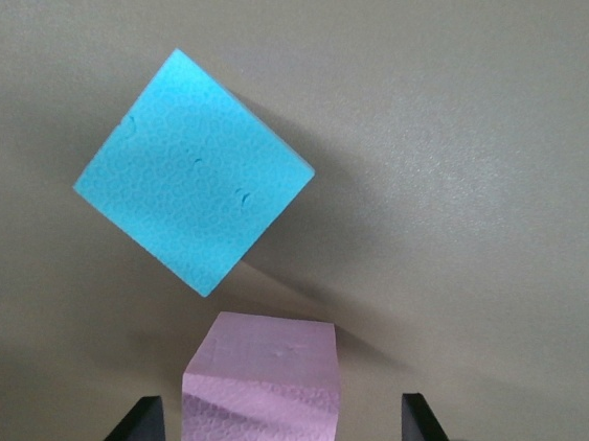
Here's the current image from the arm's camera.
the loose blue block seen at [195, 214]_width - 5.7 centimeters
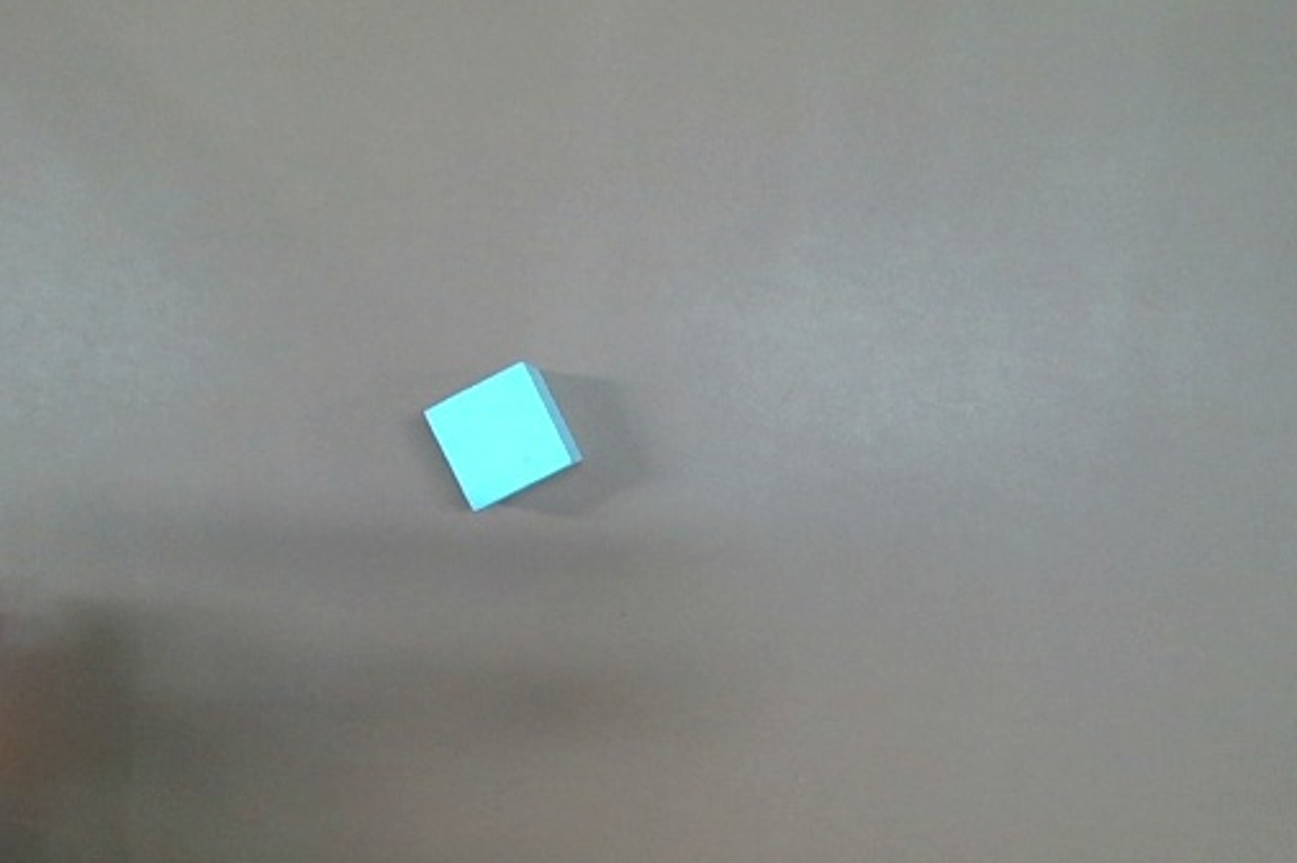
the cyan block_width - 6.4 centimeters
